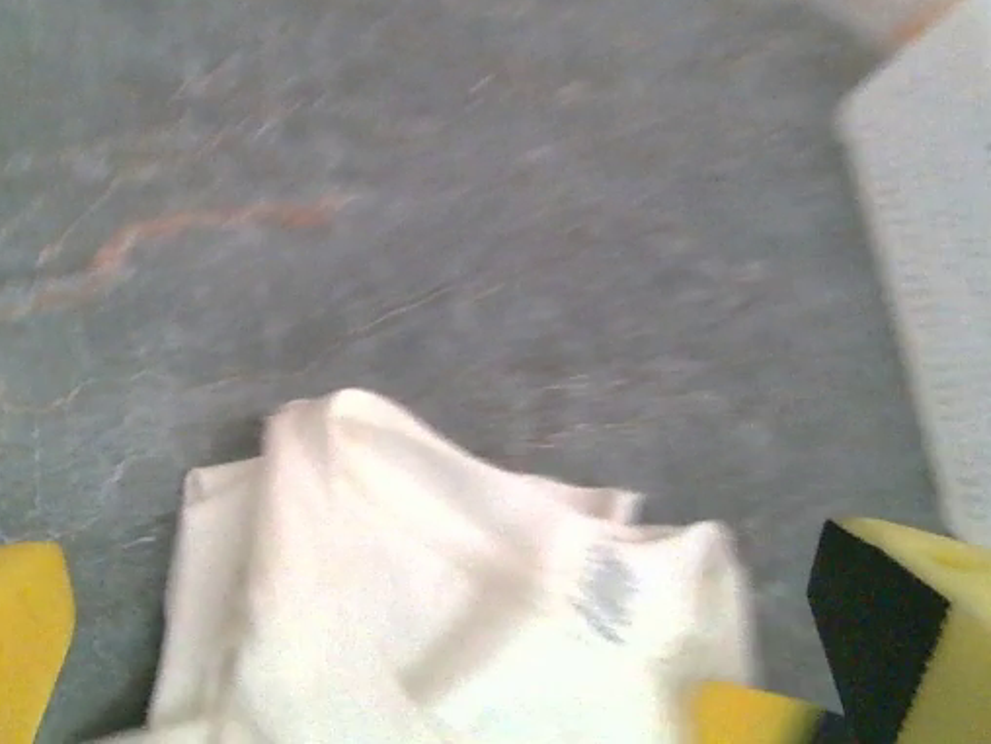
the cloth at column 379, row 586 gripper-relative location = 15 mm to the left, 89 mm down, 77 mm forward
